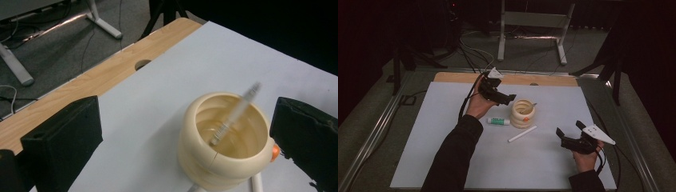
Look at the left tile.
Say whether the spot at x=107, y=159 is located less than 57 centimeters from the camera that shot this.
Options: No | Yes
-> Yes
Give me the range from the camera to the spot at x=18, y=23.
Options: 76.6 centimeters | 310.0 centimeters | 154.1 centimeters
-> 154.1 centimeters
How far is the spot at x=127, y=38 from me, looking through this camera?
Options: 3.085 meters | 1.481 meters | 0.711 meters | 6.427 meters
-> 1.481 meters
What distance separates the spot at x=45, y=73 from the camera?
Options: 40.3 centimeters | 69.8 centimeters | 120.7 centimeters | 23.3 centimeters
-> 120.7 centimeters
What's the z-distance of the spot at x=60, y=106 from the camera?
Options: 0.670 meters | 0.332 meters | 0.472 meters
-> 0.332 meters
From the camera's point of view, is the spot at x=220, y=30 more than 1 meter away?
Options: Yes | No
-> No
